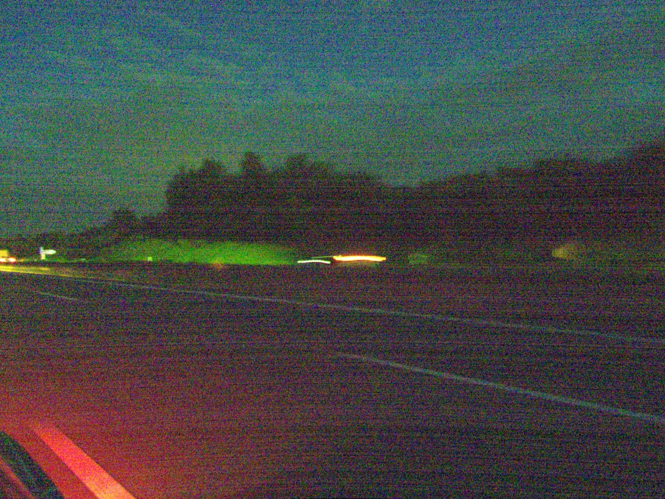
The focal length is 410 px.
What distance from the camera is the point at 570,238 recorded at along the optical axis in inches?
1184

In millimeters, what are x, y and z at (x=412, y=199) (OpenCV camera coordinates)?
(7899, -4851, 40891)

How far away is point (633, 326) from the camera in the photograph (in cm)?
722

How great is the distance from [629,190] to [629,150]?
7.02 m

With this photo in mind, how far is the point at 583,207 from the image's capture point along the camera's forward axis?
97.5ft

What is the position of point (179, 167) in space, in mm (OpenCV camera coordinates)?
(-27052, -14048, 74200)

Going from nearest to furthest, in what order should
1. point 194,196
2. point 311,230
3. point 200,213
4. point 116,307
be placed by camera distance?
point 116,307
point 311,230
point 200,213
point 194,196

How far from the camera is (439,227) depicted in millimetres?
39221

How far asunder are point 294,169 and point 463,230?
920 inches

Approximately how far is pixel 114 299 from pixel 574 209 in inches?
1208

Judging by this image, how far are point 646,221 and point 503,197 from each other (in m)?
9.22

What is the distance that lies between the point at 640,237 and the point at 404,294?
80.6 feet

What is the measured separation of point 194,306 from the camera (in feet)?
38.8

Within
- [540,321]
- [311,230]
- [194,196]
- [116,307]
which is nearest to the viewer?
[540,321]

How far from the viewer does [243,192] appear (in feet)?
183

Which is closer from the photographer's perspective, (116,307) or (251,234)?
(116,307)

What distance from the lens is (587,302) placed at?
8077mm

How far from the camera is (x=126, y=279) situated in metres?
23.8

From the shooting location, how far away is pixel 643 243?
26.4 meters

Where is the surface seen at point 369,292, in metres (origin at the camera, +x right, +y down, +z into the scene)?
(1.06, 1.18, 11.77)

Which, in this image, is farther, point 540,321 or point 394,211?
point 394,211

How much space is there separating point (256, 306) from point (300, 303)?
47.9 inches

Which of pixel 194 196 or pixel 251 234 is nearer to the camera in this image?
pixel 251 234
